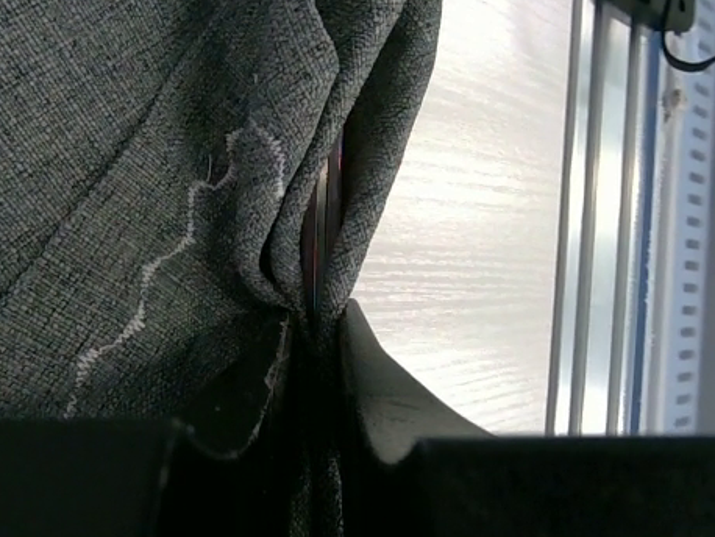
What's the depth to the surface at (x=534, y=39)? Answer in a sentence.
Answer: It's about 0.219 m away.
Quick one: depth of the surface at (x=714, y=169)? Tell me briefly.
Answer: About 0.321 m from the camera.
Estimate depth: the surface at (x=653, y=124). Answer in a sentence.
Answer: The camera is 0.276 m from the surface at (x=653, y=124).
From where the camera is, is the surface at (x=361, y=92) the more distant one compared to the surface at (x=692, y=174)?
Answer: Nope
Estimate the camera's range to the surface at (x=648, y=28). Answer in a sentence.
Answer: That's 0.275 m.
